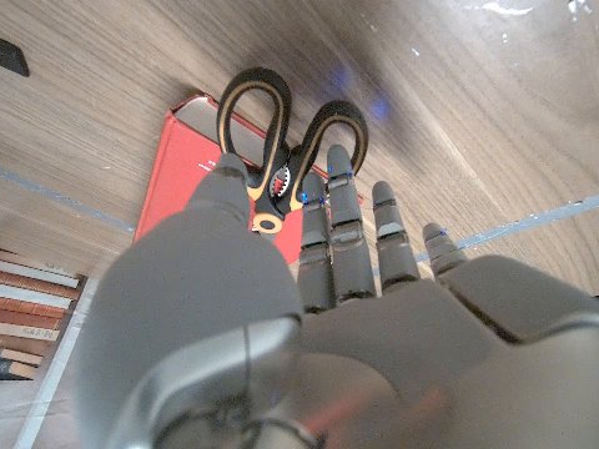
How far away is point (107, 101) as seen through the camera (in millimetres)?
223

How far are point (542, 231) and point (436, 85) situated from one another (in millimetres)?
202

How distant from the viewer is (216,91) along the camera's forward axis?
7.93 inches

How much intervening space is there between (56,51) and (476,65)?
0.881ft

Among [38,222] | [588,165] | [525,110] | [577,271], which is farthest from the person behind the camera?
[38,222]

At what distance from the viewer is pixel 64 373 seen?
18.88 inches

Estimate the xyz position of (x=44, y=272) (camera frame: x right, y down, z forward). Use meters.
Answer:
(-0.448, 0.079, 0.515)

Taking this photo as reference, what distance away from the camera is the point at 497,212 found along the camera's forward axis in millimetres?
254

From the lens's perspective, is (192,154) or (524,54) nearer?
(524,54)

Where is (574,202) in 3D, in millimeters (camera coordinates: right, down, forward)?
(242, -18, 231)

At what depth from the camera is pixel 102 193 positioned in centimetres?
32.3

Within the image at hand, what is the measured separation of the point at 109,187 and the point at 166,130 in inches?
6.02

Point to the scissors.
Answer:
(277,137)

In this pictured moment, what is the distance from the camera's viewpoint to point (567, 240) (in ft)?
0.89

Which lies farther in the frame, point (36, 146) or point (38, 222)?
point (38, 222)

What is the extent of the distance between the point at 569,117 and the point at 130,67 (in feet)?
0.97

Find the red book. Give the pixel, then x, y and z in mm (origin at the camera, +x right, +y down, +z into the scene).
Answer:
(176, 175), at (-101, -37, 237)

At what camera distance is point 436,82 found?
0.17 metres

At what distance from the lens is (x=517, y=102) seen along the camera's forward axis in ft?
0.57
